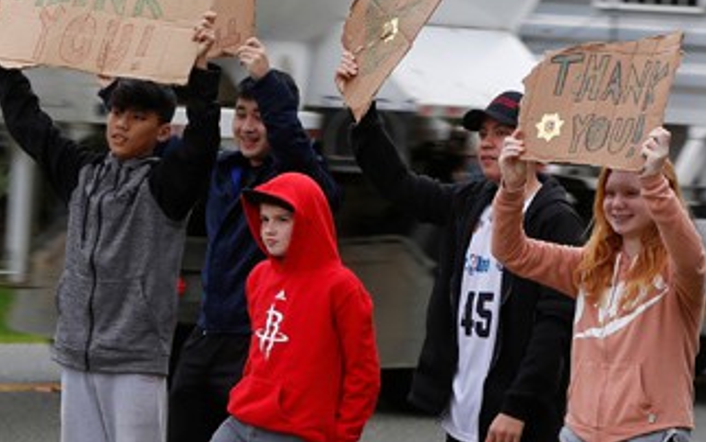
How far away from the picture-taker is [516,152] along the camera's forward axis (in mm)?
13428

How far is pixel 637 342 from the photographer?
1296 cm

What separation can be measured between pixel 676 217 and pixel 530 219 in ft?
6.49

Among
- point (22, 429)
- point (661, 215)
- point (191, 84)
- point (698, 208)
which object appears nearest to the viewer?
point (661, 215)

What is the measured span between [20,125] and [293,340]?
5.81ft

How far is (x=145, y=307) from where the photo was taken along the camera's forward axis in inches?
596

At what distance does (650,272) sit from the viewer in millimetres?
12982

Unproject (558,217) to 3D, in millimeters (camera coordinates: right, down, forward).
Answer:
(541, -9, 14490)

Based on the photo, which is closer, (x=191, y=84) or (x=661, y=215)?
(x=661, y=215)

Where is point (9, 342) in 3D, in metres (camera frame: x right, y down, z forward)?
(-2.22, 0.79, 35.63)

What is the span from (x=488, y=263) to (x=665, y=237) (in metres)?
1.99

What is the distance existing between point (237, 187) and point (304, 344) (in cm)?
190

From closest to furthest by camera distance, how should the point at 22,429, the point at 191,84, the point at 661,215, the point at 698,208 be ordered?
1. the point at 661,215
2. the point at 191,84
3. the point at 22,429
4. the point at 698,208

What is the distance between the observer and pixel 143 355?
49.7 ft

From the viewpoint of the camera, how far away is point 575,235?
47.3ft

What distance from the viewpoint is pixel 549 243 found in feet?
45.8

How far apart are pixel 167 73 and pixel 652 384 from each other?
2.45 metres

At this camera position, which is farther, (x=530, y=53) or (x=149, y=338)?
(x=530, y=53)

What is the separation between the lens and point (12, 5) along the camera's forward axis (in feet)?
52.1

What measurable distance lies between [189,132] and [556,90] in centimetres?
162

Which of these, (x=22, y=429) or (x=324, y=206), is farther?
(x=22, y=429)

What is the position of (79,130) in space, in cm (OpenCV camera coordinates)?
(-128, -42, 2568)

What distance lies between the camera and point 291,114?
15495 millimetres
